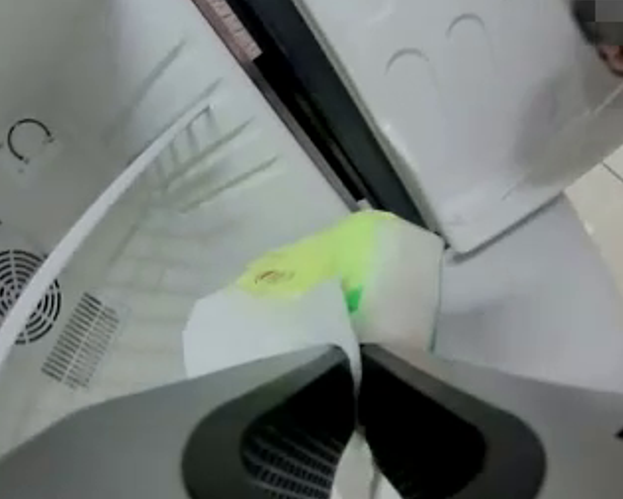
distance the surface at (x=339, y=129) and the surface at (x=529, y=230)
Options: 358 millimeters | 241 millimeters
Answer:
241 millimeters
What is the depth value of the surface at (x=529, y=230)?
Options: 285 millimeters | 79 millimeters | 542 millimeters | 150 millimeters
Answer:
285 millimeters
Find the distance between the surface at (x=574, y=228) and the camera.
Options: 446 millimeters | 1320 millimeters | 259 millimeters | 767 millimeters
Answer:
259 millimeters
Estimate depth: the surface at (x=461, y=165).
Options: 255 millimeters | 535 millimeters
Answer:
255 millimeters
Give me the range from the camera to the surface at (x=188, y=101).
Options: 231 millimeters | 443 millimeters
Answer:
231 millimeters
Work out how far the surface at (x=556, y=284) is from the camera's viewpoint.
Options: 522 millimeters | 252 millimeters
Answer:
252 millimeters
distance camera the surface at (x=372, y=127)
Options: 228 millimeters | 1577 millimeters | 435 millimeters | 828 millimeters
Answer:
228 millimeters
